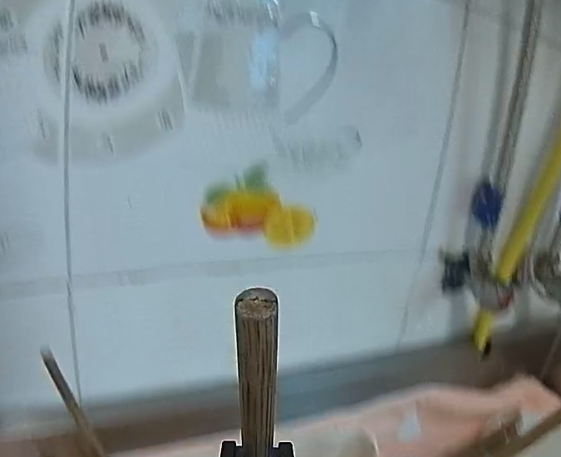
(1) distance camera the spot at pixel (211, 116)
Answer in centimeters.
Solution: Estimated at 35.5 centimeters.
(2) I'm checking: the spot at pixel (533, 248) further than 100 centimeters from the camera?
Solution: No
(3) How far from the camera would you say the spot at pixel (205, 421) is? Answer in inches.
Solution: Approximately 16.2 inches.
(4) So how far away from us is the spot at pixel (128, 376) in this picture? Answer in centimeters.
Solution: 39.4 centimeters or so.
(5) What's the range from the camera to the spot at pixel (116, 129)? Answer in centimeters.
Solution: I'd estimate 32.8 centimeters.
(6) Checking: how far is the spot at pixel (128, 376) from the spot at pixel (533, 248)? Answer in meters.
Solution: About 0.458 meters apart.
